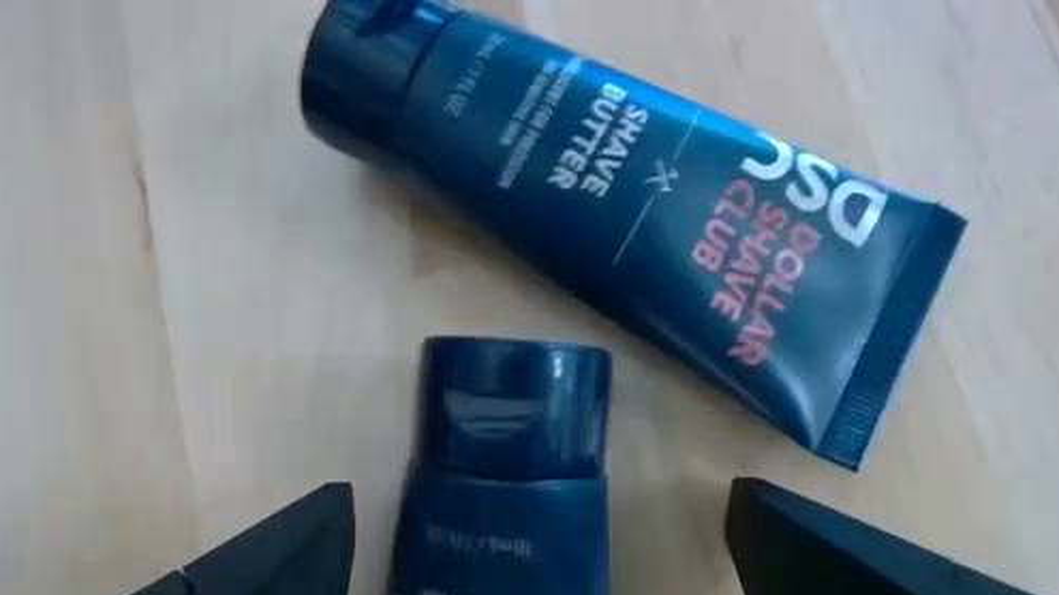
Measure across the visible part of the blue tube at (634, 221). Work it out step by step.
Real span ≈ 9.8 cm
Edges: (305, 75), (911, 344)
Span in pixels = √((911 - 305)² + (344 - 75)²) = 663 px
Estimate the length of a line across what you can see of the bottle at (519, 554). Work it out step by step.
Real span ≈ 2.9 cm
Edges: (394, 554), (606, 554)
Span in pixels = 606 - 394 = 212 px
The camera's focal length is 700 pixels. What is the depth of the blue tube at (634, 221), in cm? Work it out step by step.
Distance = focal length · real span / span in pixels = 700 · 9.8 / 663 = 10.3 cm
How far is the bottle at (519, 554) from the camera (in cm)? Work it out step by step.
Distance = focal length · real span / span in pixels = 700 · 2.9 / 212 = 9.6 cm
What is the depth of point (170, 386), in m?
0.13
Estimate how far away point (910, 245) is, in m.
0.10
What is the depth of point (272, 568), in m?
0.07
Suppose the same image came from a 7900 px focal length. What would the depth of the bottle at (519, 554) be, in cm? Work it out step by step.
Distance = focal length · real span / span in pixels = 7900 · 2.9 / 212 = 108.1 cm
